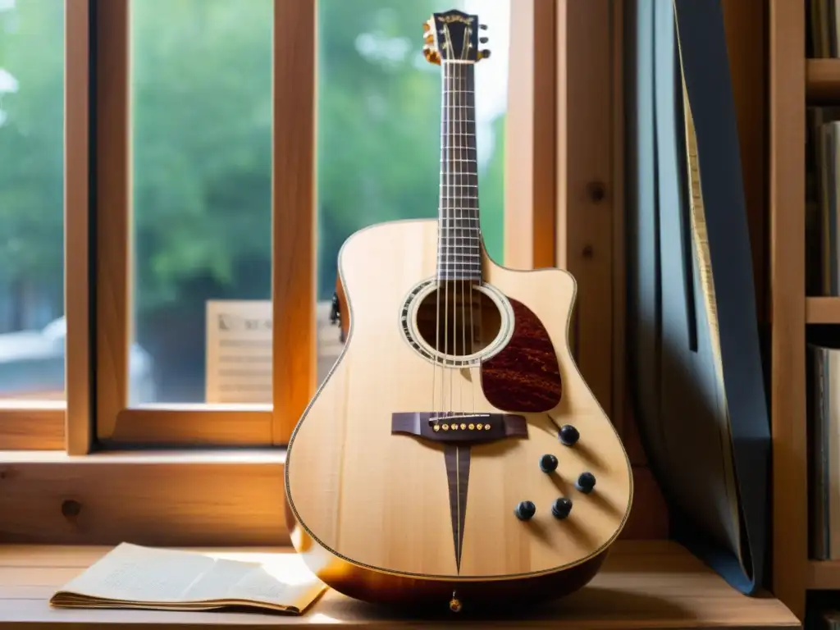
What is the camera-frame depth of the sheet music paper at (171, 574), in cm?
94.0
